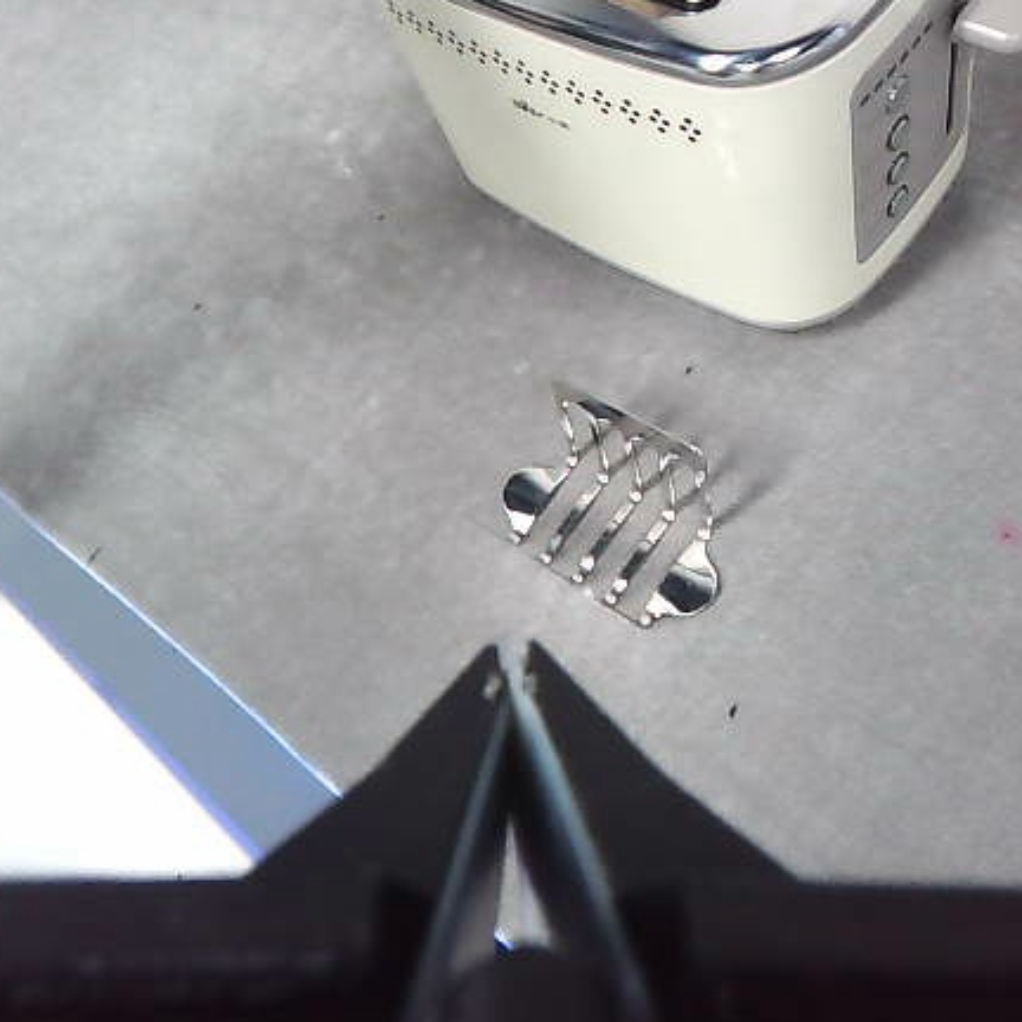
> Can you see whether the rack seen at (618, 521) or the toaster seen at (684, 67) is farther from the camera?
The rack.
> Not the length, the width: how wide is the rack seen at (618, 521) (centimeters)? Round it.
~10 cm.
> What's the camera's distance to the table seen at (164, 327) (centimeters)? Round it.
~63 cm.
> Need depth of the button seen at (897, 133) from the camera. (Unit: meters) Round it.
~0.41 m.
